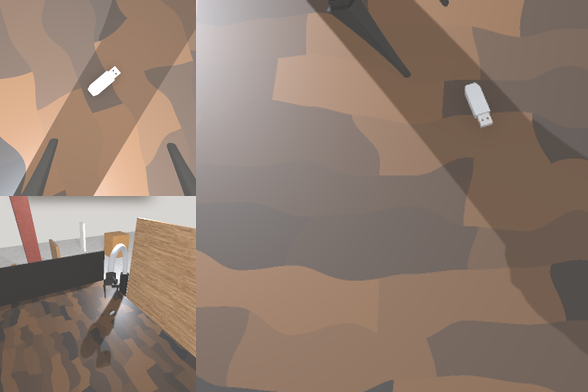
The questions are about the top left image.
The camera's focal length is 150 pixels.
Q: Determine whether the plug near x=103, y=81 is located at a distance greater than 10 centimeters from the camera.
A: Yes
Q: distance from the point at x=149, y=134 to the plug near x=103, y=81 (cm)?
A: 9.5 centimeters
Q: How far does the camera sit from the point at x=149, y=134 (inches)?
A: 7.9 inches
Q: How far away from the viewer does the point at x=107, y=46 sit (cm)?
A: 20.3 centimeters
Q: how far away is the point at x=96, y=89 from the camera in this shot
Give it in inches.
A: 7.6 inches
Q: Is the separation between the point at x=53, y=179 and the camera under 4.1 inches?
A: No
